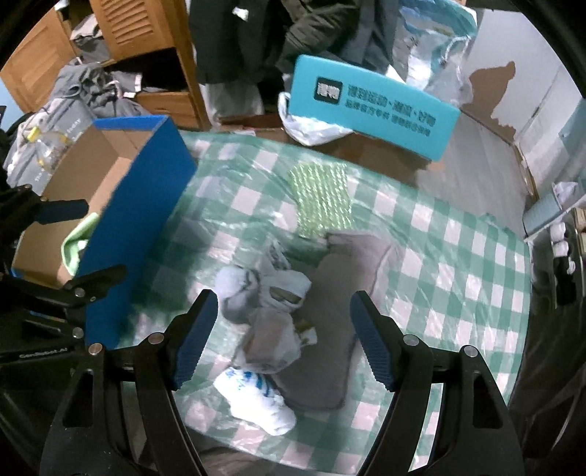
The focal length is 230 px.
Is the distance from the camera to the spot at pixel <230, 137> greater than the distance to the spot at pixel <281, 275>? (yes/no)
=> Yes
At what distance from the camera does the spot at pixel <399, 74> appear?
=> 327 millimetres
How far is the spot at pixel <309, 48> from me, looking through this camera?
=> 310 millimetres
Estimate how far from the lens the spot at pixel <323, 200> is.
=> 282 millimetres
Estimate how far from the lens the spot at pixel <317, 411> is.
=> 198 millimetres
